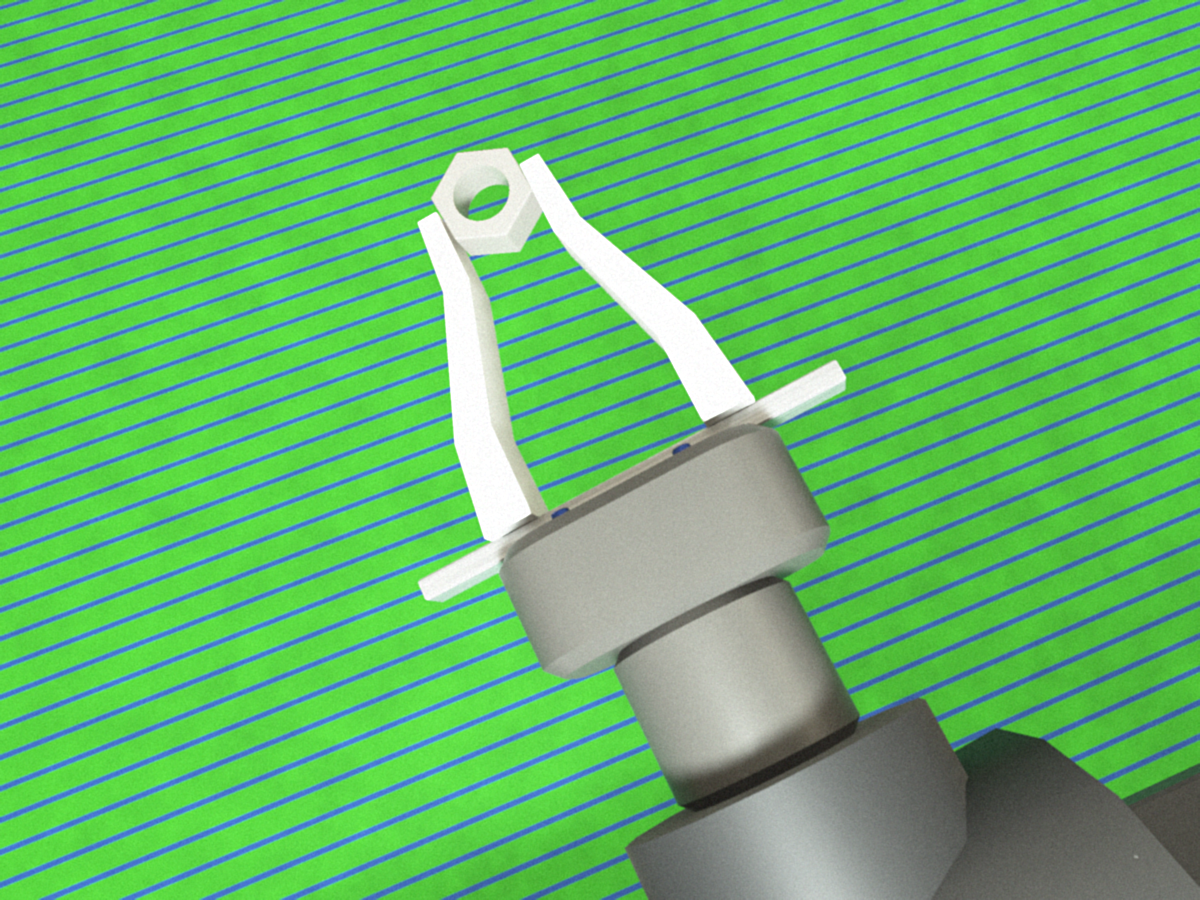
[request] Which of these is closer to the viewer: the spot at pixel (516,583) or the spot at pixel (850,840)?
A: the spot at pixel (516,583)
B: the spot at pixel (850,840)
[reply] B
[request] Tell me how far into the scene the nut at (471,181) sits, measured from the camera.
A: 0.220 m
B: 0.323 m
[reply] B
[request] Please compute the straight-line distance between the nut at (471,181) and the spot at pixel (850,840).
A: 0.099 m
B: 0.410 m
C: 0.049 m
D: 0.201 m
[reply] D
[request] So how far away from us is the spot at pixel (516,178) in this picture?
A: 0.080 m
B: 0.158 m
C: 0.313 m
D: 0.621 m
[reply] C
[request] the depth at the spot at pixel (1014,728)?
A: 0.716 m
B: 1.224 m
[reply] B
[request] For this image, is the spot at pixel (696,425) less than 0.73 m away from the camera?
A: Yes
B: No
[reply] B
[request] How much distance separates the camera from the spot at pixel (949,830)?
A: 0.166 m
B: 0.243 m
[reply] B
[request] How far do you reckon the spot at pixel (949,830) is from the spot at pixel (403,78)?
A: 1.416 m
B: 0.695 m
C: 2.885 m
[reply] A
